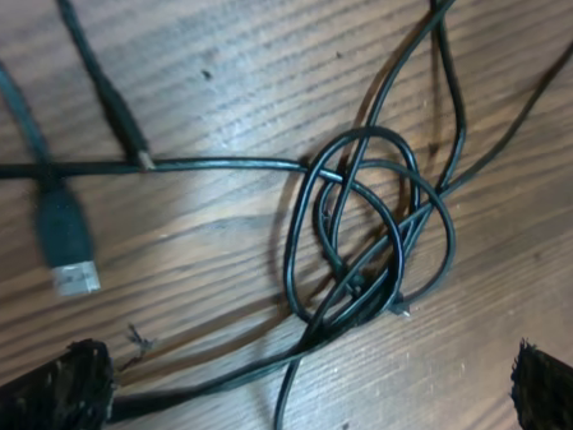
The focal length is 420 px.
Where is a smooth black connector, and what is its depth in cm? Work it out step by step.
Location: (64, 234)
Edge pixels: (51, 189), (80, 293)
Apparent size = sqrt((80 - 51)^2 + (293 - 189)^2) = 108 px
Physical size ≈ 4.1 cm
Distance from the camera = focal length * physical size / apparent size = 420 * 4.1 / 108 = 15.9 cm
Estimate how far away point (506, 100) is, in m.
0.219
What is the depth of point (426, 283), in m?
0.218
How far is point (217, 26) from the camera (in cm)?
16.6
